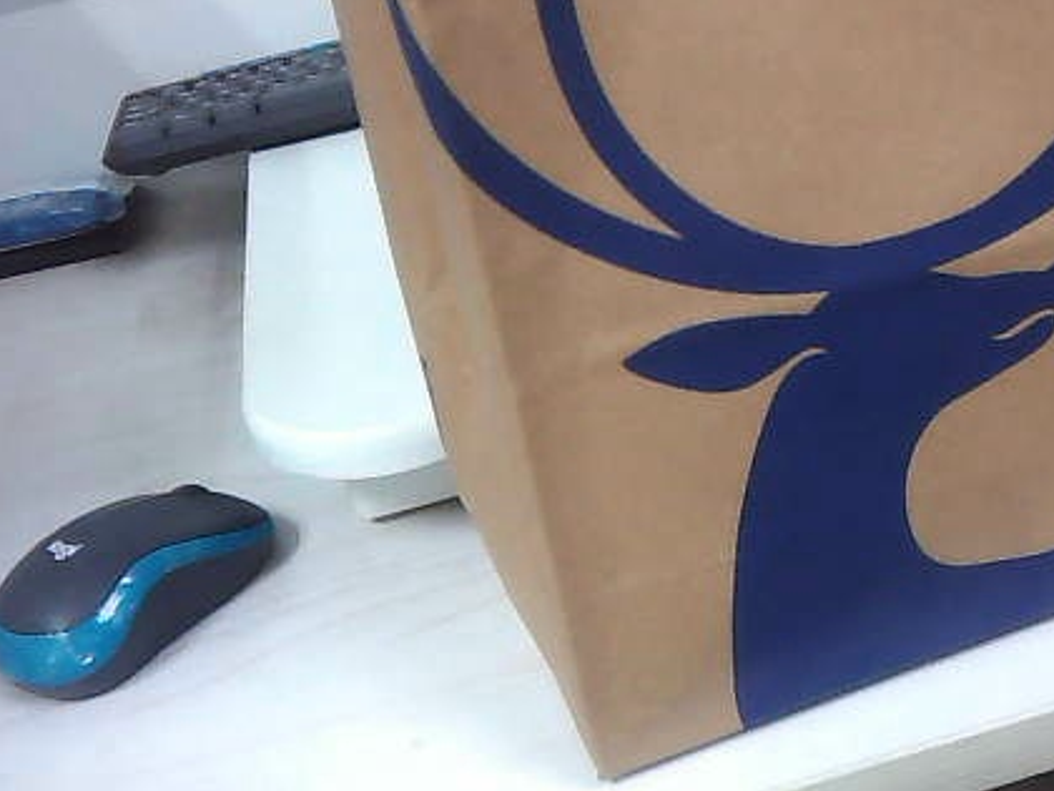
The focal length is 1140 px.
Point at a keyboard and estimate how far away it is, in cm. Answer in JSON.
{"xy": [229, 106], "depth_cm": 61.4}
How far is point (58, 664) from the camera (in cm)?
33.9
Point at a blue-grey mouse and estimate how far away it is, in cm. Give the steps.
Position in the image: (126, 586)
Edges: (75, 517), (172, 642)
Size in the image = √((172 - 75)² + (642 - 517)²) = 158 px
Physical size ≈ 5.0 cm
Depth = focal length × physical size / size in the image = 1140 × 5.0 / 158 = 36.1 cm
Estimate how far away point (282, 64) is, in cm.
68.8
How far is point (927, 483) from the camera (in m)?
0.271
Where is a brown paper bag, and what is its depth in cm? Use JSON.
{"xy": [867, 285], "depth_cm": 23.7}
